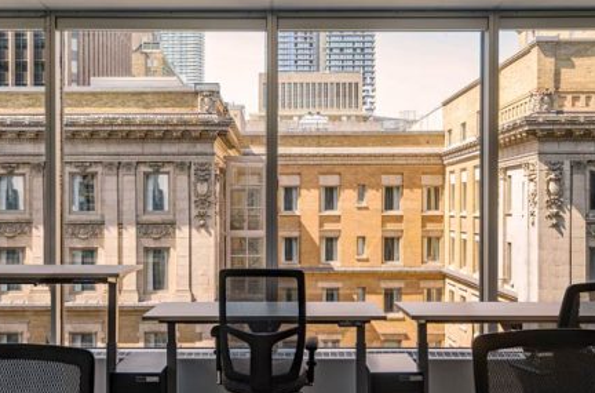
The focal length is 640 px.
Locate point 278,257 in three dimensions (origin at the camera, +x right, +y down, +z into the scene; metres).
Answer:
(-0.13, 0.41, 4.31)

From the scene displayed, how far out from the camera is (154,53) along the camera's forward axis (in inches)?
168

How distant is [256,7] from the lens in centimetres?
411

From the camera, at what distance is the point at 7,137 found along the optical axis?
14.1 feet

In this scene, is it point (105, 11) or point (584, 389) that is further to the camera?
point (105, 11)

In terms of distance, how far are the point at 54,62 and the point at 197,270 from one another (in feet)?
5.65

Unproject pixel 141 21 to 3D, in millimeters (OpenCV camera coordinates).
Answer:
(-1043, -1168, 4157)

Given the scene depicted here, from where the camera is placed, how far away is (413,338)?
442cm

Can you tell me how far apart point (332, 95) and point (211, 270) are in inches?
58.3

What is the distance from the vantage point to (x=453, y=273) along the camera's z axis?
4.42 metres

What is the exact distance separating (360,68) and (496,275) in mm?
1665

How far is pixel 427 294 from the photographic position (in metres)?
4.34

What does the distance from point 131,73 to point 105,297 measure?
1.55 meters

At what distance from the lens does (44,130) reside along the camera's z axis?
4242 mm

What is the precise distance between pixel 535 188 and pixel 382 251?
1.13 metres

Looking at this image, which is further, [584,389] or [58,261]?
[58,261]

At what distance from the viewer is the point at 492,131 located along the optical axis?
431cm

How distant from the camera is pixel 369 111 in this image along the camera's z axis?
438 cm

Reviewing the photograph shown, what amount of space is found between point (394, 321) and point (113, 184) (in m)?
2.15

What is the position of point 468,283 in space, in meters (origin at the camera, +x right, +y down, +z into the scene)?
(1.16, 0.58, 4.38)
